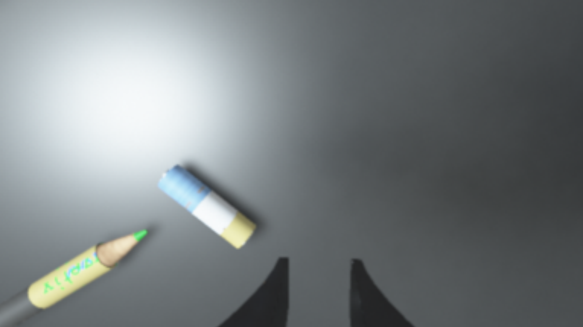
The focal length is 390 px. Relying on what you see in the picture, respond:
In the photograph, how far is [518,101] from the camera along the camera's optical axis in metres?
0.18

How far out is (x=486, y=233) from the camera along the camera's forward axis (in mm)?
196

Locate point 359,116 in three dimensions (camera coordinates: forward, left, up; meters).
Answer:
(0.189, -0.034, 0.023)

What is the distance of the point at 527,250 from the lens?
0.20 m

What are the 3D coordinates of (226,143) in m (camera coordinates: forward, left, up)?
(0.199, 0.031, 0.010)

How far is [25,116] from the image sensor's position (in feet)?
0.68

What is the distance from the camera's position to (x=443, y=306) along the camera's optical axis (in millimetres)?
207

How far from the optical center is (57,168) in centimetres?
21.0

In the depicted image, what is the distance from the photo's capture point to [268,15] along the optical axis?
0.18 m

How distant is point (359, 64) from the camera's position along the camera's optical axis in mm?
184

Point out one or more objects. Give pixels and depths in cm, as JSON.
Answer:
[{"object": "marker", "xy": [34, 298], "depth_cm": 21.1}, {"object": "battery", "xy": [206, 206], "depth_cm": 19.2}]
